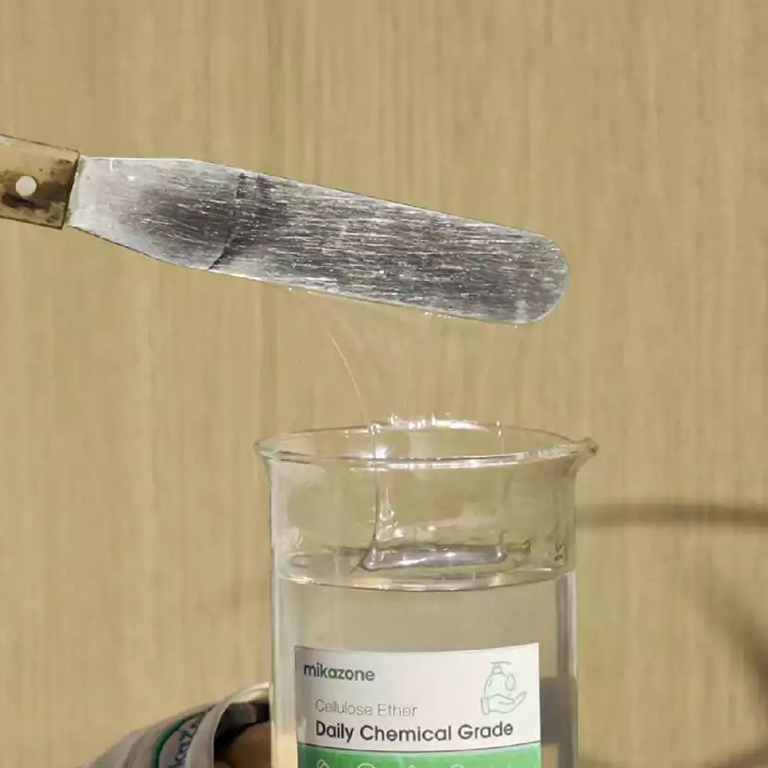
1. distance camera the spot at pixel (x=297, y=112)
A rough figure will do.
I'd say 0.79 m.
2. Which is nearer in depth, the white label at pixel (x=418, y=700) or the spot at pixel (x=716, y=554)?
The white label at pixel (x=418, y=700) is closer.
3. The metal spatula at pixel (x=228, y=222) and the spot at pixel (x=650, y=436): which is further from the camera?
The more distant is the spot at pixel (x=650, y=436).
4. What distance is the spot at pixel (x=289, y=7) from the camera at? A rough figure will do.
The spot at pixel (x=289, y=7) sits about 0.79 m away.
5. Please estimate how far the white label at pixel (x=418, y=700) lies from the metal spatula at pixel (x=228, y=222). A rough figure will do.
It comes to 0.17 m.
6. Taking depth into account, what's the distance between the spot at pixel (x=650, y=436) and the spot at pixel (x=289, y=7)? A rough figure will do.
The distance is about 0.24 m.
